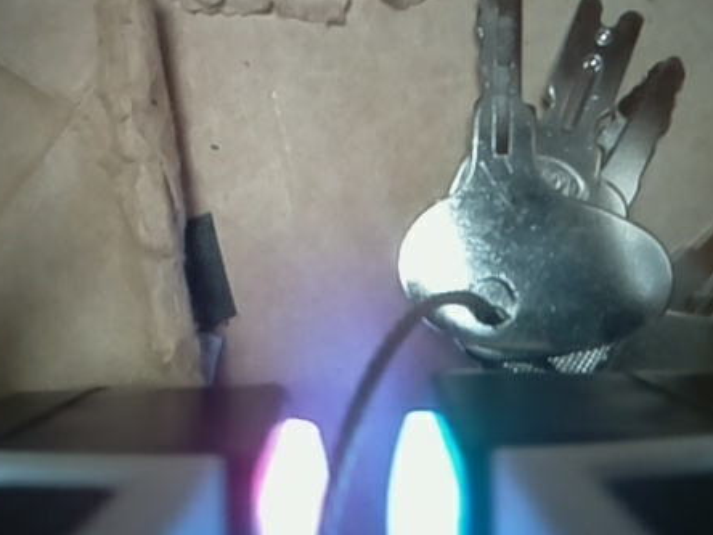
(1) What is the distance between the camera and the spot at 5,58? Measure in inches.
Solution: About 2.5 in.
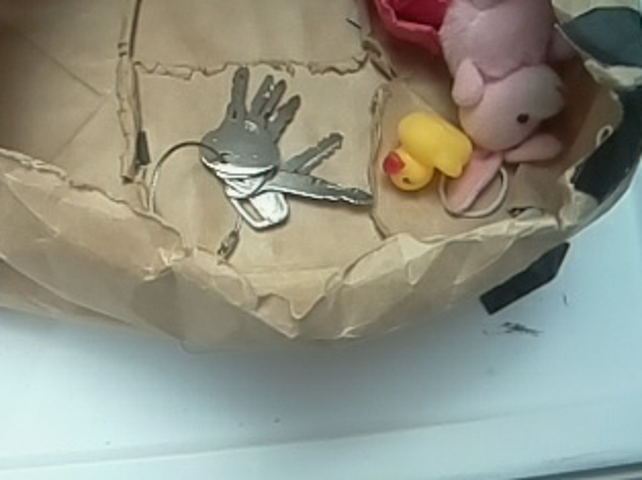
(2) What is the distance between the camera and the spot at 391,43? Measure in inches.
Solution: About 12.4 in.
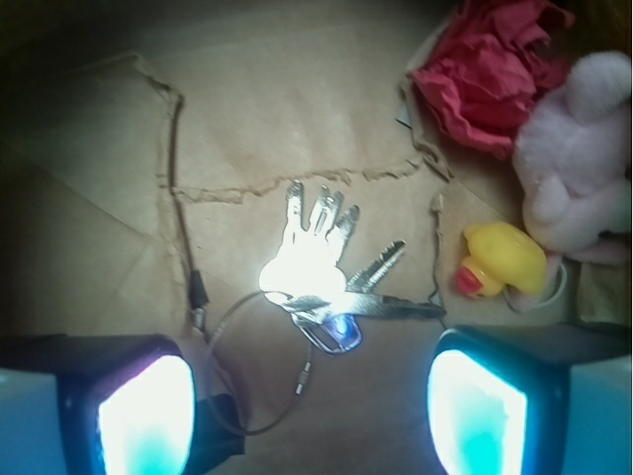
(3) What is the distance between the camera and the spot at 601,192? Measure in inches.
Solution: About 3.9 in.
